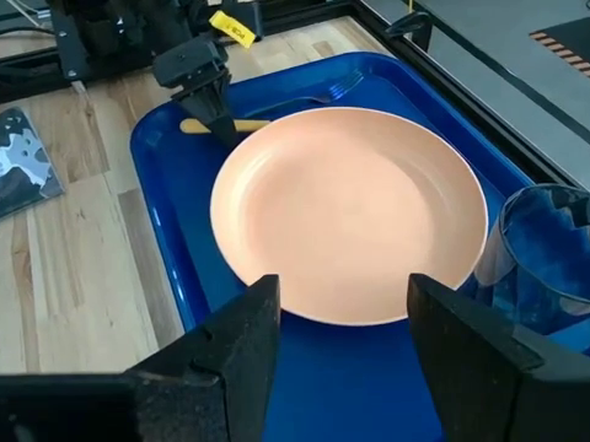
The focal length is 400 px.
Q: Distance between end-effector fingertips and the plate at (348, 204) (millimetres)? Answer in a sentence.
A: The gap between the jaw tips and the plate is about 292mm.
Q: Distance between end-effector fingertips and the cup (millimetres)? Answer in a sentence.
A: The gap between the jaw tips and the cup is about 246mm.
Q: Distance between end-effector fingertips and the fork (millimetres)? Answer in a sentence.
A: The gap between the jaw tips and the fork is about 447mm.
Q: Distance between end-effector fingertips and the tray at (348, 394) (millimetres)? Answer in a sentence.
A: The gap between the jaw tips and the tray is about 220mm.
